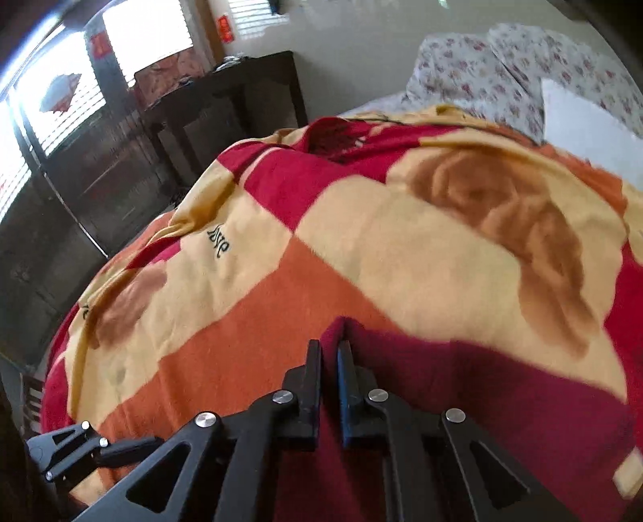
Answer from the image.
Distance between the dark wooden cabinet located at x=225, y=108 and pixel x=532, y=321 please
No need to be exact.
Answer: About 240 cm, straight-line.
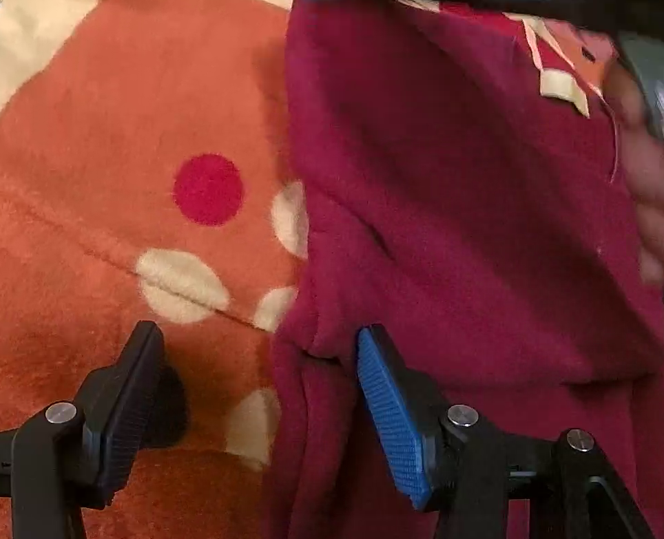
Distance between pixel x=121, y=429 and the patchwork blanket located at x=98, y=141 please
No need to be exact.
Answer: About 11 cm, straight-line.
